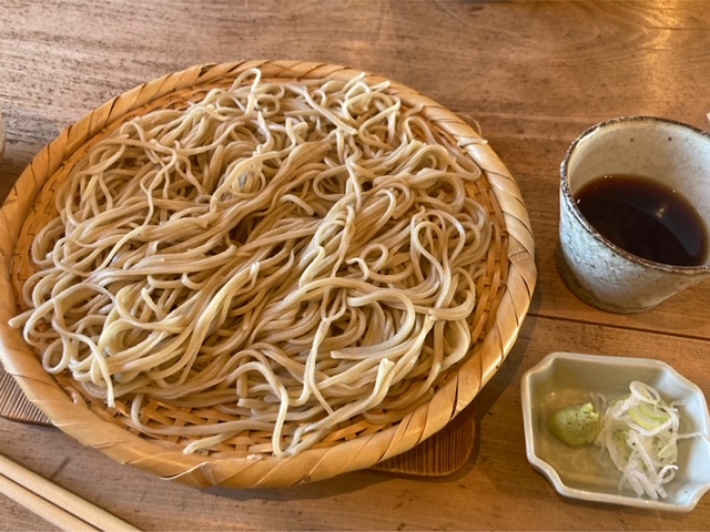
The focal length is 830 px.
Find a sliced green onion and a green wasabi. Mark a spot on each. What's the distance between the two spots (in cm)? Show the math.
Sliced green onion: pixel (641, 439), depth ≈ 31.4 cm
Green wasabi: pixel (576, 425), depth ≈ 31.8 cm
Difference across the image ≈ 2.4 cm
Depth difference = 31.8 - 31.4 = 0.4 cm
Distance = sqrt(difference across the image^2 + depth difference^2) = sqrt(2.4^2 + 0.4^2) = 2.4 cm
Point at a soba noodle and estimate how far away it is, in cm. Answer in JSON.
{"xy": [264, 263], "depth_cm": 34.3}
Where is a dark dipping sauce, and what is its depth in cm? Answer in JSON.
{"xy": [645, 218], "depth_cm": 35.8}
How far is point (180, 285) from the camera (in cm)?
33.9
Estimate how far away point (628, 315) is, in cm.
36.6
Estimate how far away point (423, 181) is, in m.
0.368
